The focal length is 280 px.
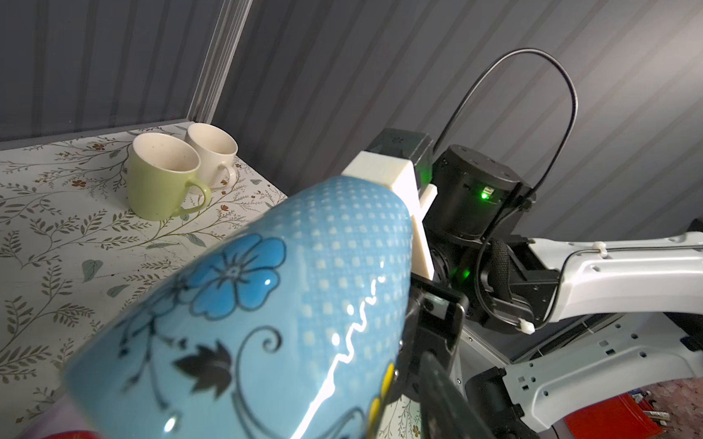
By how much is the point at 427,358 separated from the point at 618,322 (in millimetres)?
389

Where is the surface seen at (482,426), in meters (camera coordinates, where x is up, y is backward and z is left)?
(-0.045, -0.066, -0.031)

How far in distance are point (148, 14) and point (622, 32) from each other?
2.544 feet

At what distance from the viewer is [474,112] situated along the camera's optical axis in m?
0.541

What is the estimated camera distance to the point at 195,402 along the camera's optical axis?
0.051 meters

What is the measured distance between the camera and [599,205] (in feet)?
1.782

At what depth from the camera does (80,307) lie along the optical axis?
30.4 cm

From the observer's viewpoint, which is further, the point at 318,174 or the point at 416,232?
the point at 318,174

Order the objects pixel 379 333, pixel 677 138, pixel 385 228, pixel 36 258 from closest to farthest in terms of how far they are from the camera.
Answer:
1. pixel 379 333
2. pixel 385 228
3. pixel 36 258
4. pixel 677 138

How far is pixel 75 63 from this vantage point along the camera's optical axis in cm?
40.8

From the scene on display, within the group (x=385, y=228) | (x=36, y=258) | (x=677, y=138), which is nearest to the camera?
(x=385, y=228)

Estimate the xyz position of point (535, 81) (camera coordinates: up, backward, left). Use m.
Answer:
(0.234, -0.496, -0.332)

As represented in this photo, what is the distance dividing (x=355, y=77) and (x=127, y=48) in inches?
15.84

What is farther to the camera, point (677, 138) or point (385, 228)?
point (677, 138)

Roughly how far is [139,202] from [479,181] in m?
0.442

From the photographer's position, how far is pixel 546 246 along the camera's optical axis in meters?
0.271

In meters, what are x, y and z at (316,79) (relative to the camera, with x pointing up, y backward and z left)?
(0.287, -0.599, 0.076)

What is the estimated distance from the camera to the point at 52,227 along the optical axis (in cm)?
33.8

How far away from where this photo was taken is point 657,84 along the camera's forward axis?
45.5 cm

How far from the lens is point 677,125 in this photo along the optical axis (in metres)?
0.467

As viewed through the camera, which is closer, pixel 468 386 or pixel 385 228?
pixel 385 228

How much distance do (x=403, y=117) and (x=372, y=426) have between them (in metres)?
0.575

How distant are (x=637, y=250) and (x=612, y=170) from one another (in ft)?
1.161
